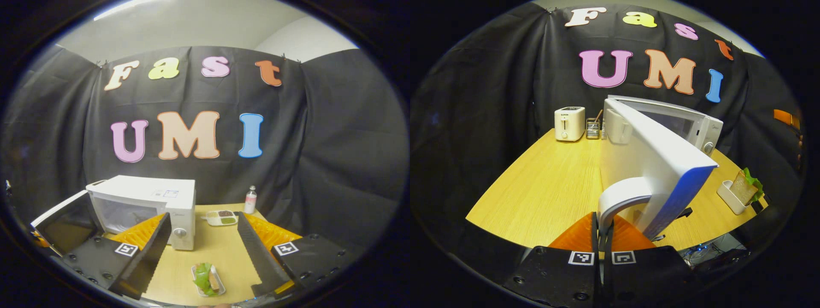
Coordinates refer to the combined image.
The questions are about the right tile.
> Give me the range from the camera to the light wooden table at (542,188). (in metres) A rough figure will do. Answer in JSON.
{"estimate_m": 0.33}
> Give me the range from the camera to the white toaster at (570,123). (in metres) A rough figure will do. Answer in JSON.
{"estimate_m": 0.57}
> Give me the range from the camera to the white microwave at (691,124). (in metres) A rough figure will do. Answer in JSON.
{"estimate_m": 0.41}
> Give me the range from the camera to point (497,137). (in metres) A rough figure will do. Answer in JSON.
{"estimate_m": 0.45}
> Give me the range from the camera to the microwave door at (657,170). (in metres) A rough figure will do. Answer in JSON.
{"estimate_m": 0.09}
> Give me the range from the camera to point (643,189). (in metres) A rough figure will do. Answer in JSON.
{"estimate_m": 0.10}
